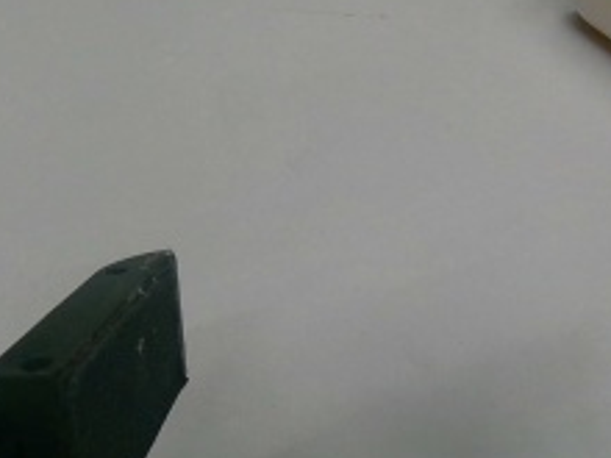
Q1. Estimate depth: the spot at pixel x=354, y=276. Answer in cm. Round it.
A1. It's 19 centimeters away.

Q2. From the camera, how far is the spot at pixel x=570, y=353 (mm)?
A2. Somewhere near 176 millimeters.

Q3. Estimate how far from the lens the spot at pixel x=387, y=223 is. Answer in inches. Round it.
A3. About 8 inches from the camera.

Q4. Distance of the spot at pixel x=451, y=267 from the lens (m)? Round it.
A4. It's about 0.20 meters away.

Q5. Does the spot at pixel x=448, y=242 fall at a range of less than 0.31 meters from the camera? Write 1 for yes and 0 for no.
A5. 1

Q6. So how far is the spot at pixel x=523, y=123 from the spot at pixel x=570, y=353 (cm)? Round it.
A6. About 11 centimeters.

